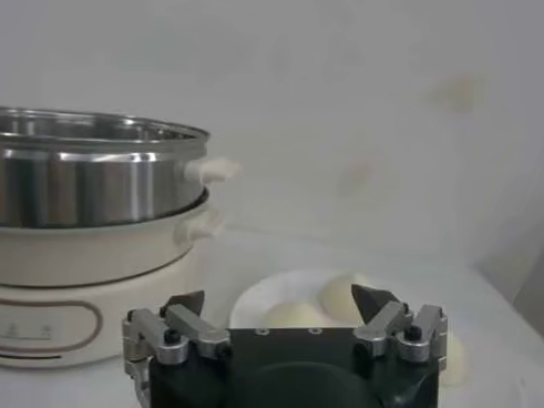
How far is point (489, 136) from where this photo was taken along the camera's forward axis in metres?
0.664

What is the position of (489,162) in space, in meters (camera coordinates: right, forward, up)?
(0.396, 0.676, 0.076)

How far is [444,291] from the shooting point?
1.975 feet

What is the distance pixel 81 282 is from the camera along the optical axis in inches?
12.67

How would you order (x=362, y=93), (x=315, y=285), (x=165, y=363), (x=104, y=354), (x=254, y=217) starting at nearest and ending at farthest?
(x=165, y=363)
(x=104, y=354)
(x=315, y=285)
(x=362, y=93)
(x=254, y=217)

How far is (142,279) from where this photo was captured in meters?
0.359

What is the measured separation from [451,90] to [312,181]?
291 mm

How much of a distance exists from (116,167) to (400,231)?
57.8cm

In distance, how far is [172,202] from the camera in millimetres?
362

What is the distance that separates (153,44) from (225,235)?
1.299ft

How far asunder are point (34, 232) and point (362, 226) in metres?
0.584

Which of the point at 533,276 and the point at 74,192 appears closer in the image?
the point at 74,192

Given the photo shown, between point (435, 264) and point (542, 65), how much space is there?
38.4 centimetres

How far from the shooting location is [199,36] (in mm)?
691

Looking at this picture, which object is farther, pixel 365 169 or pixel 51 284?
pixel 365 169

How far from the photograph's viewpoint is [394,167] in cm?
69.9

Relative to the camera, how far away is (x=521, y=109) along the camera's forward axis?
0.646 m

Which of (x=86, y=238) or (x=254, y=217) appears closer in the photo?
(x=86, y=238)

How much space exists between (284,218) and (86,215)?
1.588ft

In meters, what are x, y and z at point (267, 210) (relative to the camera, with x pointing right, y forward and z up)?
(-0.009, 0.752, -0.013)

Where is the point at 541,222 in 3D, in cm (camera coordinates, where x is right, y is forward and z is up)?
(50.5, 69.4, -3.5)

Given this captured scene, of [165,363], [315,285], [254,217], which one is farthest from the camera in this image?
[254,217]

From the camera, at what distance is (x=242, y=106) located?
2.337 ft
